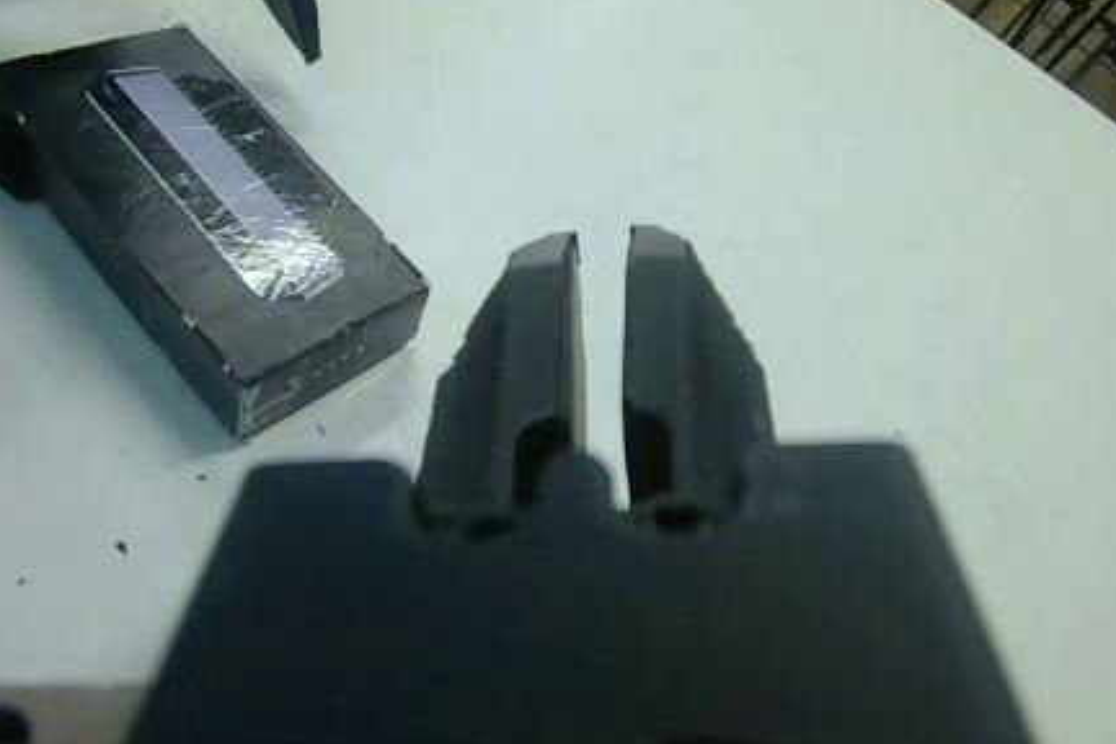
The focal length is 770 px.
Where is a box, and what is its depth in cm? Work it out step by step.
Location: (244, 259)
Endpoints: (106, 279), (283, 132)
Apparent span = sqrt((283 - 106)**2 + (279 - 132)**2) = 230 px
Actual span ~ 5.9 cm
Depth = focal length * actual span / apparent span = 770 * 5.9 / 230 = 19.8 cm
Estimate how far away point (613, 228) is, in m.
0.281
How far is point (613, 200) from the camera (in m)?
0.292
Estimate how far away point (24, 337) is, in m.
0.178
